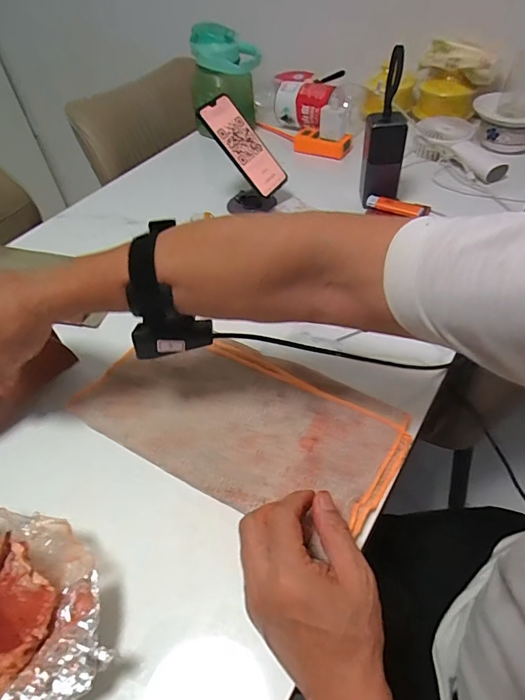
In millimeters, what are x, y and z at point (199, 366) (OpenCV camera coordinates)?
(-71, 19, 483)

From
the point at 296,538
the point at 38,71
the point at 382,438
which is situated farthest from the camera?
the point at 38,71

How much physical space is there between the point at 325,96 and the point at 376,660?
85.3 centimetres

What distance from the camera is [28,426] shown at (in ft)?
1.496

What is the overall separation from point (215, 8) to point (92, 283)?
3.203 ft

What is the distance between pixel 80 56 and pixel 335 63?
3.021ft

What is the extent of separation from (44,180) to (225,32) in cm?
136.6

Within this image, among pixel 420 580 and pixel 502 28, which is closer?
pixel 420 580

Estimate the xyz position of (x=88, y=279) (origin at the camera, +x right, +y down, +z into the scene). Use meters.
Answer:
(-0.134, -0.054, 0.327)

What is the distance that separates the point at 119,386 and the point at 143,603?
0.719 ft

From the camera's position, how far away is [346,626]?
0.266 meters

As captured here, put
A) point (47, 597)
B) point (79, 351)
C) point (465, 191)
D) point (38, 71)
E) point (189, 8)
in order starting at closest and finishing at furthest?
point (47, 597) < point (79, 351) < point (465, 191) < point (189, 8) < point (38, 71)

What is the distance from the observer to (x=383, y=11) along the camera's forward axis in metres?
0.675

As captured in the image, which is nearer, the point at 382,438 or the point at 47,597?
the point at 47,597

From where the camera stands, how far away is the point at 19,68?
1508mm

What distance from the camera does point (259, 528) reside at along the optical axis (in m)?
0.314

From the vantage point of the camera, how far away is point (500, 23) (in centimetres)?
63.1

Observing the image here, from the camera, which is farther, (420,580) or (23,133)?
(23,133)

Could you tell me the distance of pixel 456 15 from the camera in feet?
2.072

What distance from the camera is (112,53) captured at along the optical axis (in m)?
1.309

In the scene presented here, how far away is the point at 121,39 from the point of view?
1.255 metres

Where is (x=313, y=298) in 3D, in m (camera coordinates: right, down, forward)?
(0.037, -0.037, 0.308)

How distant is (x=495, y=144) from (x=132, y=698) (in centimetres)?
89.4
